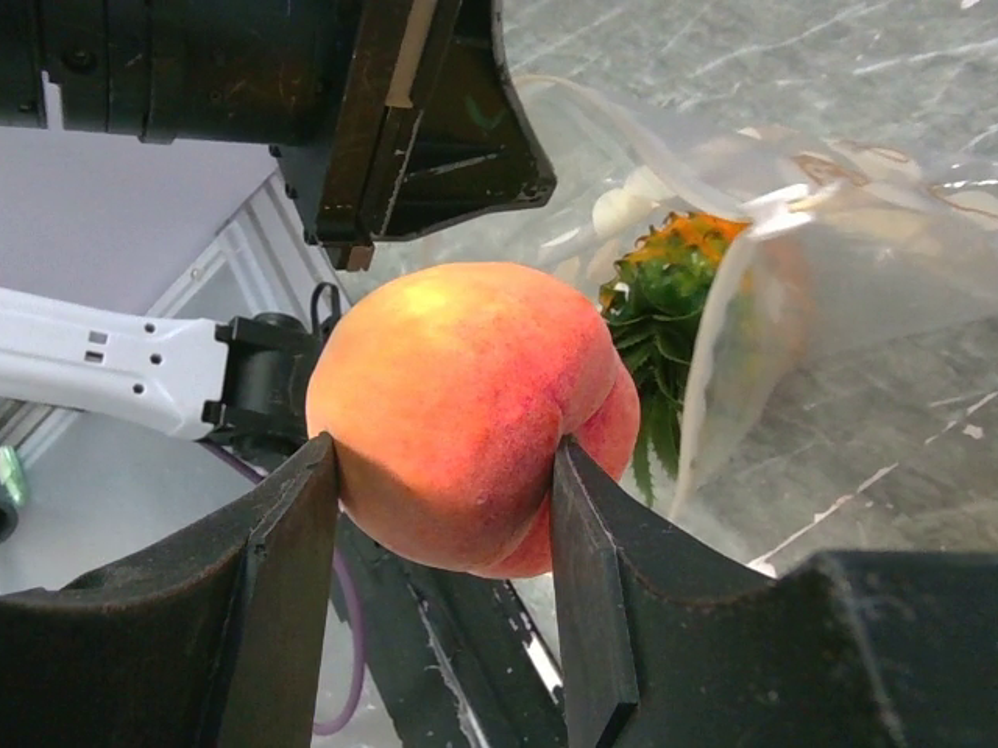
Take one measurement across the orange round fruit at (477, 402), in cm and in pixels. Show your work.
Actual size ≈ 6.7 cm
Opposite edges: (383, 544), (559, 281)
Apparent size = √((559 − 383)² + (544 − 281)²) = 316 px
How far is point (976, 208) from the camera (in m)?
0.361
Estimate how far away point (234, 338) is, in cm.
39.0
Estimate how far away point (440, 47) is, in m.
0.151
